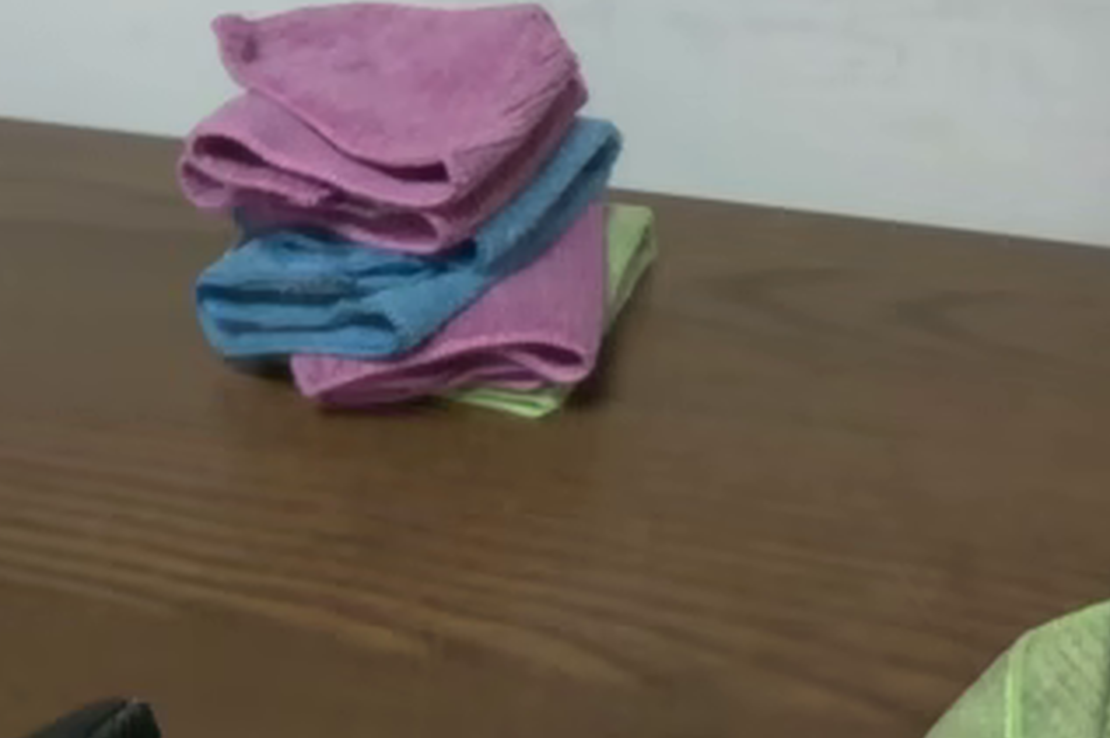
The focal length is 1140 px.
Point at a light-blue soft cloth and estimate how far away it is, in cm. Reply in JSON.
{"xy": [309, 292], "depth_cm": 40.5}
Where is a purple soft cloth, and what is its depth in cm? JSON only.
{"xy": [519, 341], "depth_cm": 40.8}
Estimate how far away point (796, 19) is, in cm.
60.6
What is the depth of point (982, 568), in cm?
37.9
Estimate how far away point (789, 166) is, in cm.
64.1
